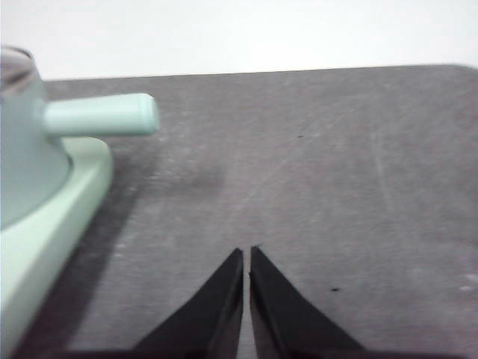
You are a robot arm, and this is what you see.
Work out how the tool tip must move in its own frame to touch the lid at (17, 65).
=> Left 6.4 inches / up 2.4 inches / forward 5.8 inches.
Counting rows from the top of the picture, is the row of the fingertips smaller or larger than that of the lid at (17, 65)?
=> Larger.
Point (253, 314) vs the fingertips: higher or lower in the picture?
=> Lower.
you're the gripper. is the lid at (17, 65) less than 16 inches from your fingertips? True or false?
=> True.
